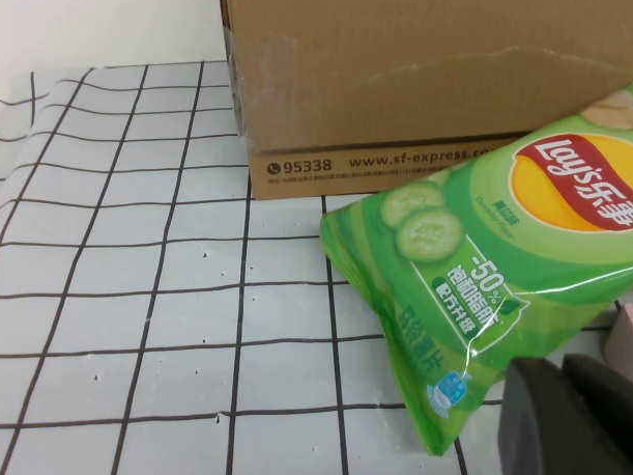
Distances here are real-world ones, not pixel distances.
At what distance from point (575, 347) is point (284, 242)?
6.78 inches

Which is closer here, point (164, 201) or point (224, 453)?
point (224, 453)

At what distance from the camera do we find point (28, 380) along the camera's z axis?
312 millimetres

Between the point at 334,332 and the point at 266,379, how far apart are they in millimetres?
45

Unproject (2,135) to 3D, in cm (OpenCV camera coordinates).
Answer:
(-25.7, -8.4, 51.4)

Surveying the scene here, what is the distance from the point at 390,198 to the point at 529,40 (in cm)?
12.3

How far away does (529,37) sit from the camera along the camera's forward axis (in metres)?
0.348

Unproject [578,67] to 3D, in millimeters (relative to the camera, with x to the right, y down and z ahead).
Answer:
(150, -97, 364)

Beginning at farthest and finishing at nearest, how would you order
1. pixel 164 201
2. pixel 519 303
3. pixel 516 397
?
pixel 164 201 > pixel 519 303 > pixel 516 397

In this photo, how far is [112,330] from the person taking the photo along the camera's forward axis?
1.101 feet

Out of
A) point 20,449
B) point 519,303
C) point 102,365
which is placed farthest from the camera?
point 102,365

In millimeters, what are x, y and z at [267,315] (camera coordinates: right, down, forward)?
(-26, 43, 339)

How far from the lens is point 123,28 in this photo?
0.557m

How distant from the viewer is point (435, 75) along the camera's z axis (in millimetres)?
359

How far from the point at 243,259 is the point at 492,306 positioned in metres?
0.163

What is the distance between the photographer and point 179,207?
41.6cm

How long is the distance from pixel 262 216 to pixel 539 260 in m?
0.191

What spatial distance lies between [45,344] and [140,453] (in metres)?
0.091

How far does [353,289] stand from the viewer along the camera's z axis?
35.1cm

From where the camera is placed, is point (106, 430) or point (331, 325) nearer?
point (106, 430)

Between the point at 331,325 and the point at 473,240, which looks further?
the point at 331,325

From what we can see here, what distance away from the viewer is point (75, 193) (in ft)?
1.419

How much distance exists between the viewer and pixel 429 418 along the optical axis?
10.59 inches
